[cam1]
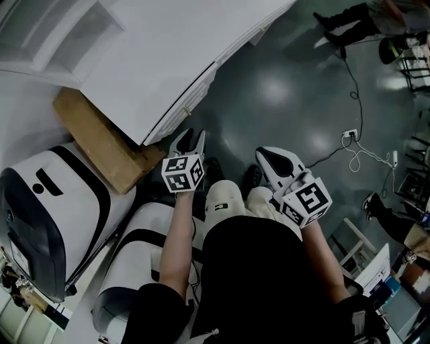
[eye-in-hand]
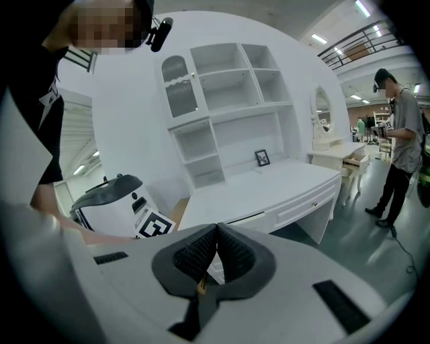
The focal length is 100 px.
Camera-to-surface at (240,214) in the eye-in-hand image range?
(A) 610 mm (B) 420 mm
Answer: B
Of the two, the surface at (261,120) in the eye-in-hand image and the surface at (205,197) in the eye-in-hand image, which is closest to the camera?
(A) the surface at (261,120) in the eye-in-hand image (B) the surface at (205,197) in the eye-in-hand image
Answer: B
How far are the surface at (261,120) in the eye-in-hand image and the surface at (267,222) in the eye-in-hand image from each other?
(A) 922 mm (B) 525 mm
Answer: A
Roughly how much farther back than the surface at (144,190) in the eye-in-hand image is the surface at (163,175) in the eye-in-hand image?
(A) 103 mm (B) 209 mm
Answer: B
